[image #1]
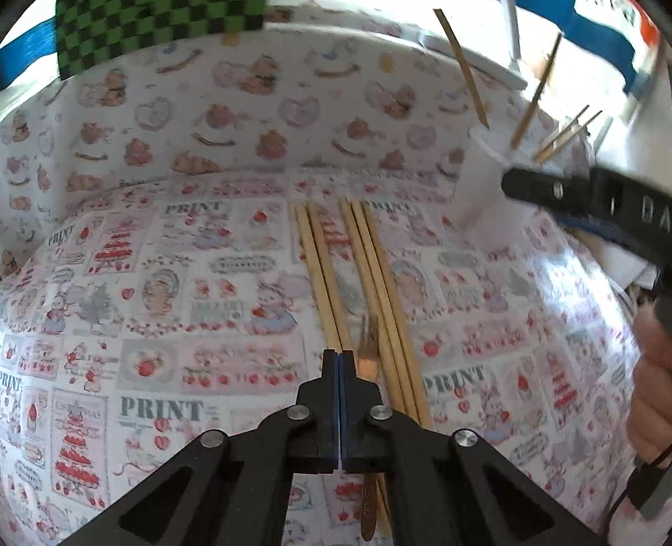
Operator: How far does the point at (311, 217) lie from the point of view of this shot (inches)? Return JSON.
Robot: {"answer_in": 9.0}
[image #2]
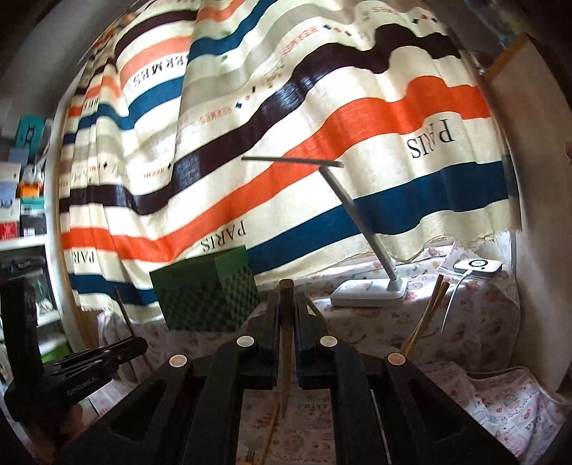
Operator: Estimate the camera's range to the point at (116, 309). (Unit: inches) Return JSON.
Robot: {"answer_in": 18.0}
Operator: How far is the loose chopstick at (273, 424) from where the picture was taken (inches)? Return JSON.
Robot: {"answer_in": 10.3}
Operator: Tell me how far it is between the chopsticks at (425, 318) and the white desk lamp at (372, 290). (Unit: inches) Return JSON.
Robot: {"answer_in": 4.7}
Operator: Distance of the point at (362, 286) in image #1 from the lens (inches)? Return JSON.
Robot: {"answer_in": 7.5}
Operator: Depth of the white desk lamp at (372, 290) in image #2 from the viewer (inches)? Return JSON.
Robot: {"answer_in": 13.3}
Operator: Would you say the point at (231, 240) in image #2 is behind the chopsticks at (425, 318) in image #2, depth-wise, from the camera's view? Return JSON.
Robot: {"answer": true}
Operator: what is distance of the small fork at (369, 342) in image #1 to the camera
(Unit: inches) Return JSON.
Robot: {"answer_in": 6.4}
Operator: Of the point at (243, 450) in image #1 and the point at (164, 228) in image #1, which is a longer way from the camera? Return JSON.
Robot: {"answer": "point at (164, 228) in image #1"}
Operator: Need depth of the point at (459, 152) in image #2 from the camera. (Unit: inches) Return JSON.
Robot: {"answer_in": 8.3}
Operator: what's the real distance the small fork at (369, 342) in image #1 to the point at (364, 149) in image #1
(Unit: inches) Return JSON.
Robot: {"answer_in": 8.0}
